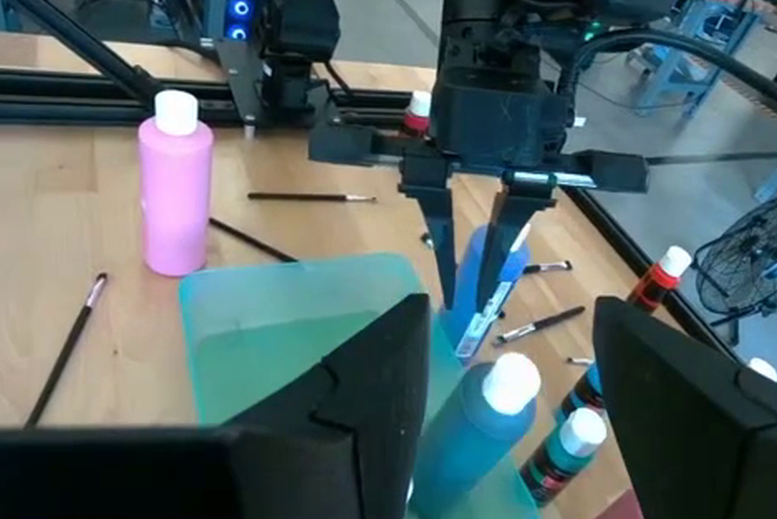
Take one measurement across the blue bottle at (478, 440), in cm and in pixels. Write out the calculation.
Physical span: about 4.6 cm
Edges: (439, 412), (501, 457)
Apparent span = sqrt((501 - 439)^2 + (457 - 412)^2) = 77 px
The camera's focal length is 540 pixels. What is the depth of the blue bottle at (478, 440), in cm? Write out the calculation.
Depth = focal length * physical span / apparent span = 540 * 4.6 / 77 = 32.3 cm
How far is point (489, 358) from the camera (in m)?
0.514
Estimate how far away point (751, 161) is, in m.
3.551
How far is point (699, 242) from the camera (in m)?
2.542
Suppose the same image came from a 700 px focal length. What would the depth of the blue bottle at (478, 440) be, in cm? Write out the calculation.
Depth = focal length * physical span / apparent span = 700 * 4.6 / 77 = 41.8 cm
